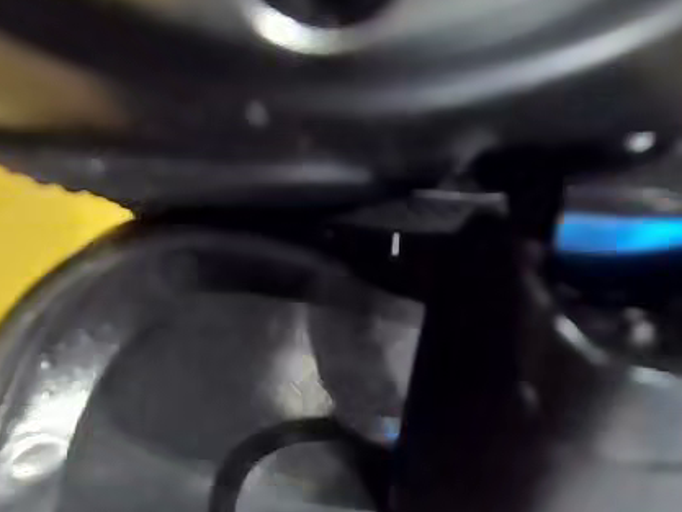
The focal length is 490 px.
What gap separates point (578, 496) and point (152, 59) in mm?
53

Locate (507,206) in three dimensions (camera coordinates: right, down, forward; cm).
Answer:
(2.1, -0.6, 6.5)

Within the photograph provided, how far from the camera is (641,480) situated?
0.132ft

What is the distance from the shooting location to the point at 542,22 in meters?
0.04

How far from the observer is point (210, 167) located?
49 millimetres

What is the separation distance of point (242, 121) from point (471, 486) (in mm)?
44

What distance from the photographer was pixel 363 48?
4.2cm

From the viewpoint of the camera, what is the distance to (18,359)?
0.09 meters

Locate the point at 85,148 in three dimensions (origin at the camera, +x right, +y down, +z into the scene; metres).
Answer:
(-0.025, -0.010, 0.048)

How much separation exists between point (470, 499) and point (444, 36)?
46mm

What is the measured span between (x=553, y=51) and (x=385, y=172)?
0.02m

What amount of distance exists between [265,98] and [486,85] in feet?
0.07

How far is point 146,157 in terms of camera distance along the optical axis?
4.8cm

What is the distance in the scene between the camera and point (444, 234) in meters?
0.07

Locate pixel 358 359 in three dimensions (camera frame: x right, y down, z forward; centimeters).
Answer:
(0.4, 2.0, 9.2)

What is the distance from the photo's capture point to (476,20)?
0.04 m

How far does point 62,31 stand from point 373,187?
1.29 inches

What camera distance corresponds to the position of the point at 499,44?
1.91 inches
